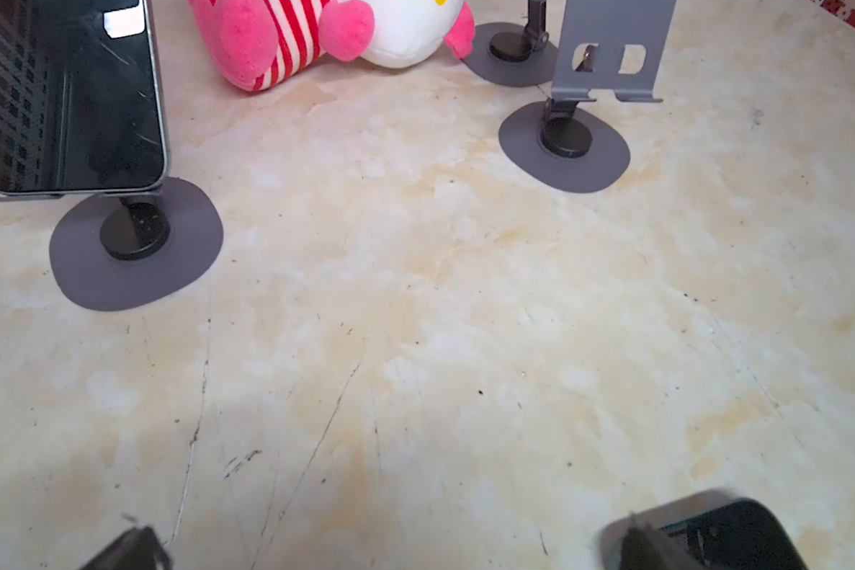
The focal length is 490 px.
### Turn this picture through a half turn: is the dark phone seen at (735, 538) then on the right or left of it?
left

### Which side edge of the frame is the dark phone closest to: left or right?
right

